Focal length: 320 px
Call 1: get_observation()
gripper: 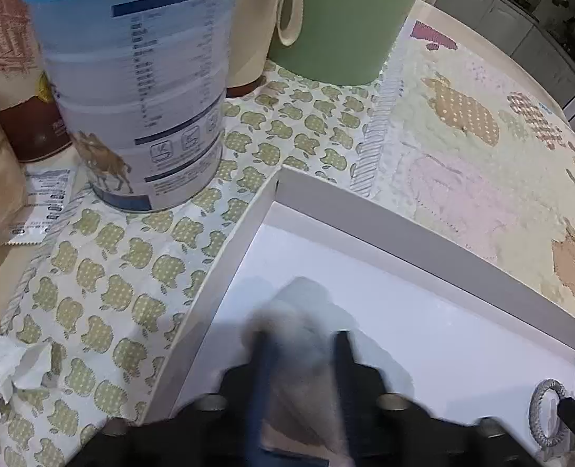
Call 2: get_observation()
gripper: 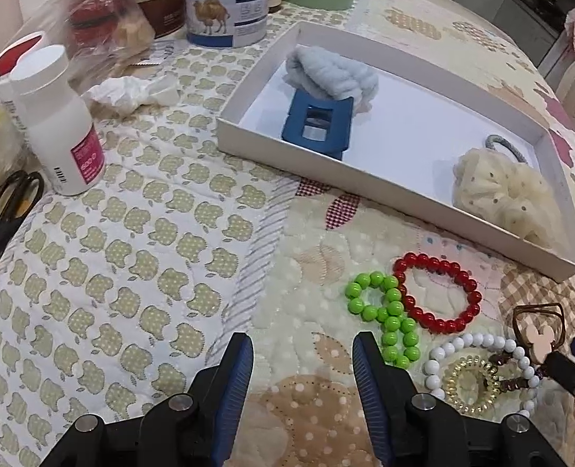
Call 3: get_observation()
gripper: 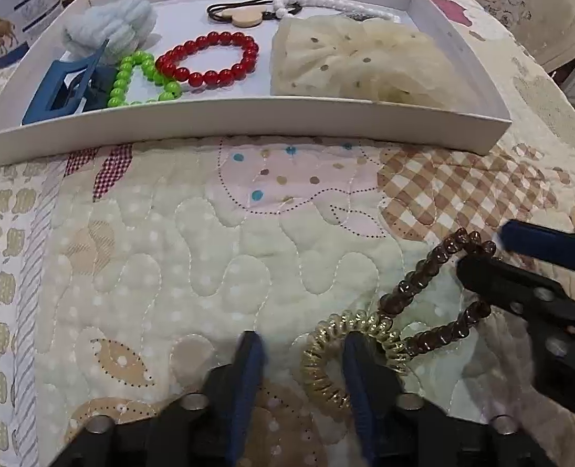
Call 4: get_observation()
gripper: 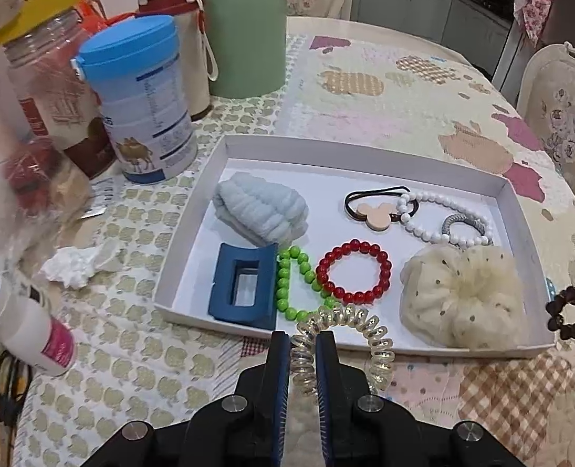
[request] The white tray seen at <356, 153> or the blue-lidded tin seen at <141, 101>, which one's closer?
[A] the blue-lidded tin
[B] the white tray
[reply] A
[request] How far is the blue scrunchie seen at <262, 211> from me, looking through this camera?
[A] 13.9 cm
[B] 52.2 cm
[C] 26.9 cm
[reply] C
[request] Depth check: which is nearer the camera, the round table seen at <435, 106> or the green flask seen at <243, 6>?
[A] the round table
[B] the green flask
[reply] B
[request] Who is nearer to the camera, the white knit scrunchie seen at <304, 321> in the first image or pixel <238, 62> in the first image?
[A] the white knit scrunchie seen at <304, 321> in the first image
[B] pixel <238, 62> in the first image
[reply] A
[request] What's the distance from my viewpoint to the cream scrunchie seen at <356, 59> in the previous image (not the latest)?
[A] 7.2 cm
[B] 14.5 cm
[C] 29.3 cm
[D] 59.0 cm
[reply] B
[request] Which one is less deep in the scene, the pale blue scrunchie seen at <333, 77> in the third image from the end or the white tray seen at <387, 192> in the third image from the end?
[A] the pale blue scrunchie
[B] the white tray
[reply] B
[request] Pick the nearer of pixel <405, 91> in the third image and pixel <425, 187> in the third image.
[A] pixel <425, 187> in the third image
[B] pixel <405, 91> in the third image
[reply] B
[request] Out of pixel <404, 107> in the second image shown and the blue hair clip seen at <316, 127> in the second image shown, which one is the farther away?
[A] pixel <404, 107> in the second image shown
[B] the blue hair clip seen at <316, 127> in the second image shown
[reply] A
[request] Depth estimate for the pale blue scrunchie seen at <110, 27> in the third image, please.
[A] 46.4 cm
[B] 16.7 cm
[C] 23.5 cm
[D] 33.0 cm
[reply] B
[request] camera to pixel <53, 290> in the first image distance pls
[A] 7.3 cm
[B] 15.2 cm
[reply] B
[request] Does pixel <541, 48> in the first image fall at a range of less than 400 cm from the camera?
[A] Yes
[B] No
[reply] A
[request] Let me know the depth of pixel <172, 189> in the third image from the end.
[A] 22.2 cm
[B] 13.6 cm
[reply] A
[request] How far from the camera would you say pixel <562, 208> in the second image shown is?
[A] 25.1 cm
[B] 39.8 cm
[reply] A
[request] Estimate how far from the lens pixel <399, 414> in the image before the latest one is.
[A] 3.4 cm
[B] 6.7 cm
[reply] B
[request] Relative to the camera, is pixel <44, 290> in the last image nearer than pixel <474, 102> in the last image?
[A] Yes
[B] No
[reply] A
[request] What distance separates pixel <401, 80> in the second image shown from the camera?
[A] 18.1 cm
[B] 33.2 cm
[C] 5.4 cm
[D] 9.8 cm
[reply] B
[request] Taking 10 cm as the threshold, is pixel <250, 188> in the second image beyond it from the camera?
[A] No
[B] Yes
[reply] B
